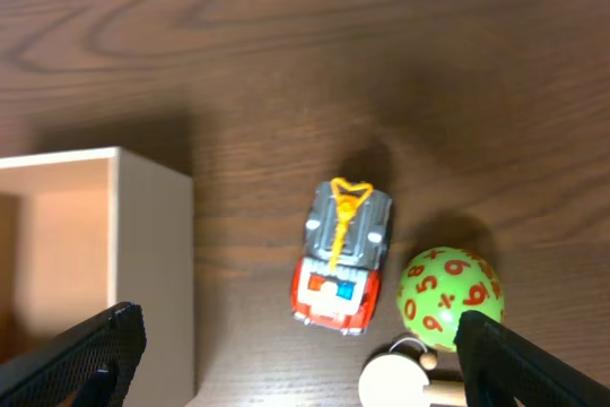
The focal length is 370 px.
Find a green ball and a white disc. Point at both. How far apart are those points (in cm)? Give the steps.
Green ball: at (450, 286), depth ≈ 21.4 cm
White disc: at (394, 379), depth ≈ 26.3 cm
Offset across the image ≈ 8.1 cm
Depth offset = 26.3 − 21.4 = 4.9 cm
Distance = √(offset across the image² + depth offset²) = √(8.1² + 4.9²) = 9.5 cm
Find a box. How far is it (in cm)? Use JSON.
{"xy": [66, 224], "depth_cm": 34.3}
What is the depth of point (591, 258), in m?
0.256
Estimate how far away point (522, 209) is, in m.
0.269
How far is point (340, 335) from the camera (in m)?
0.283
